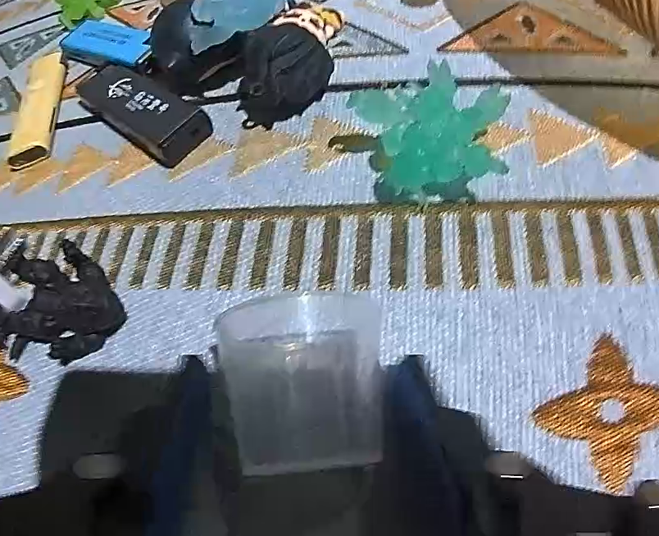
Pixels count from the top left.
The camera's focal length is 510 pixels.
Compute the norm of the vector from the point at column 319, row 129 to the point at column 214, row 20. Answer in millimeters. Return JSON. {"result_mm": 58}
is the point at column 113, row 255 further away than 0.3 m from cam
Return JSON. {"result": false}
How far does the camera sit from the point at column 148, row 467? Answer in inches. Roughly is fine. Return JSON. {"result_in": 3}
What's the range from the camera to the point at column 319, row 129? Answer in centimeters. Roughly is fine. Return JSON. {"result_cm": 18}
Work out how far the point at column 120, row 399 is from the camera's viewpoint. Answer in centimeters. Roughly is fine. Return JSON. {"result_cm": 14}
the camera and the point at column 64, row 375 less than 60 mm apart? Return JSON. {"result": false}
